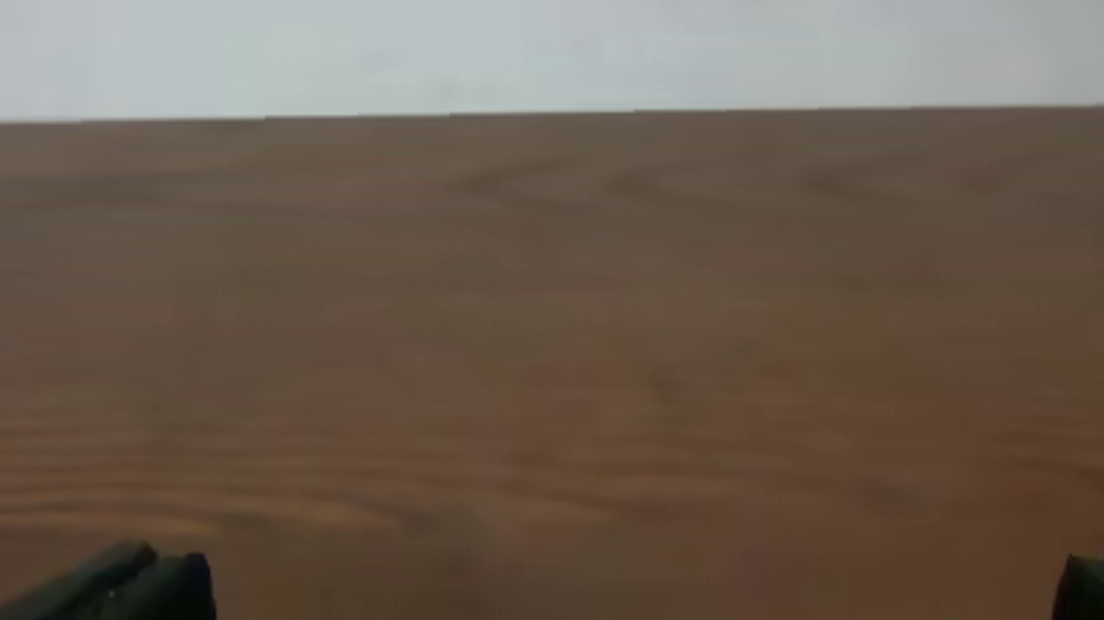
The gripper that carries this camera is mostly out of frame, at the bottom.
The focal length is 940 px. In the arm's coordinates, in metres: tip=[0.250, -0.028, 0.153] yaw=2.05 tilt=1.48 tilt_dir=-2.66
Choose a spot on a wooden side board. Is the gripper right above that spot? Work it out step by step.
Wooden side board: pixel (638, 419)
Going straight down, the gripper lands: below the picture
Gap right in the picture ≈ 0.002 m
Gap up in the picture ≈ 0.217 m
Picture right, in the arm's axes = (cos(yaw), sin(yaw)) = (cos(2.05), sin(2.05)) = (-0.461, 0.887)
Picture up, in the arm's axes = (-sin(yaw), cos(yaw)) = (-0.887, -0.461)
Move = gap right × picture right + gap up × picture up = 0.002 × (-0.461, 0.887) + 0.217 × (-0.887, -0.461) = (-0.193, -0.098) m
Goal = tip + move = (0.250, -0.028) + (-0.193, -0.098) = (0.057, -0.126) m
Distance to move = √((-0.193)² + (-0.098)²) = 0.216 m
Lined up (within 0.02 m)? 0.216 ≥ 0.02, so no
